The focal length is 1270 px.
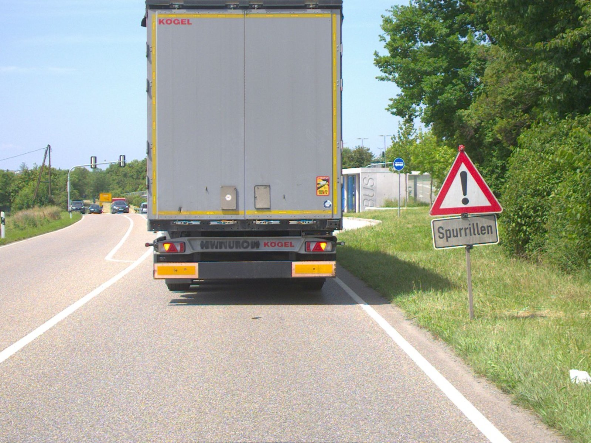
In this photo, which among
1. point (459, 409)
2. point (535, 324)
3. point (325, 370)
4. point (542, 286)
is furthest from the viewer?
point (542, 286)

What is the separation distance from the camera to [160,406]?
8926 millimetres

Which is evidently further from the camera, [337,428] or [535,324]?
[535,324]

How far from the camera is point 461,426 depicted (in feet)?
27.1

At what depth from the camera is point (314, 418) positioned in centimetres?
845

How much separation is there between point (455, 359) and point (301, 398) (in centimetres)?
259

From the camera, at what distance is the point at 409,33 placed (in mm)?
45988

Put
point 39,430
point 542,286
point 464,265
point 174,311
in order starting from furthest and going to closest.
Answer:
point 464,265 > point 542,286 > point 174,311 > point 39,430

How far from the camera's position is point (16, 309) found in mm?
16281

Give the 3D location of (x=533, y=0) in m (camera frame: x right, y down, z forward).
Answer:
(4.66, -4.29, 24.87)

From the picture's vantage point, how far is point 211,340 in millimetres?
12606

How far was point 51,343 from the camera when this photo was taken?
487 inches

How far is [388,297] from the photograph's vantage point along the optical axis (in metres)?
17.7

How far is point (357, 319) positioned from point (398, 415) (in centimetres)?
627

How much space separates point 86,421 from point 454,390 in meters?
2.93

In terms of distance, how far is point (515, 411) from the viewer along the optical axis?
876cm

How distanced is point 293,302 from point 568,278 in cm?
375

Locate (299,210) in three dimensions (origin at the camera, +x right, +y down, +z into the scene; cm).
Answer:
(5, -14, 1601)

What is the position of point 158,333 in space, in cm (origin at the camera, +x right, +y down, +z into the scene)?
(-144, 117, 1329)

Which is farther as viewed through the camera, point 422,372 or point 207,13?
point 207,13

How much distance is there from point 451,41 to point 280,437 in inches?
1479

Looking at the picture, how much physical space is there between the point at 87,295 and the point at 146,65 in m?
3.87

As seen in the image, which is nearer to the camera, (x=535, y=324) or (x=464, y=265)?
(x=535, y=324)
